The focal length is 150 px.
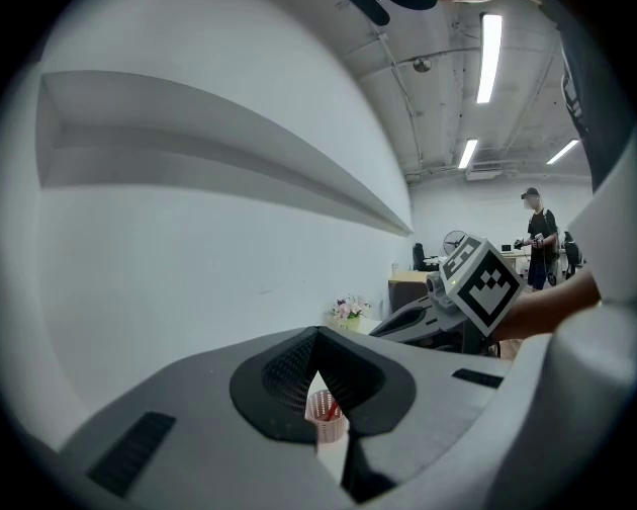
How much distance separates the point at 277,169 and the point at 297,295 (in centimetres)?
47.9

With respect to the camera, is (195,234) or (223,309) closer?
(195,234)

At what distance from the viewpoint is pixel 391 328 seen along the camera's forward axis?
19.6 cm

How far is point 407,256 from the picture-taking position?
3.314 m

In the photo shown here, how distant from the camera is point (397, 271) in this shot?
6.663 ft

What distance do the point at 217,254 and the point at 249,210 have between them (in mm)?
158

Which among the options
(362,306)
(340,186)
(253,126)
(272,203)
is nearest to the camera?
(253,126)

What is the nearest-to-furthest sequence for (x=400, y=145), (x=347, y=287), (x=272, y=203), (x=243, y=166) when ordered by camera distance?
(x=243, y=166), (x=272, y=203), (x=347, y=287), (x=400, y=145)

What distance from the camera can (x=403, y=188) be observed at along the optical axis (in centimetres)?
270.1

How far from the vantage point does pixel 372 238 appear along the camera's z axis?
1308 mm

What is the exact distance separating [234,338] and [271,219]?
382mm

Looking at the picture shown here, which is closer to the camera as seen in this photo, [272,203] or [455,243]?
[272,203]

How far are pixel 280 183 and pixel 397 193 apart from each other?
188.9 centimetres

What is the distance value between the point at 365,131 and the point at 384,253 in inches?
48.02

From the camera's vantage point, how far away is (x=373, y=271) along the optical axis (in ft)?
4.263

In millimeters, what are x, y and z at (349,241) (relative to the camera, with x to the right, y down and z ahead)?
(191, -85, 932)

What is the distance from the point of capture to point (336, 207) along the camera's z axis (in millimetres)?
823

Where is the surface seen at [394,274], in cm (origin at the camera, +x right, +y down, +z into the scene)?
(105.1, 27.3, 197.3)

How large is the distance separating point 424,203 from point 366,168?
4235mm

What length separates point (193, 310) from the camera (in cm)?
28.8

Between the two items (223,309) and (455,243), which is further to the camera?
(455,243)

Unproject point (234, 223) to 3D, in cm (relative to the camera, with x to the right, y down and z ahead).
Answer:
(-23.2, -8.8, 38.3)

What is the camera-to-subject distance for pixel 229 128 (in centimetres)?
27.9
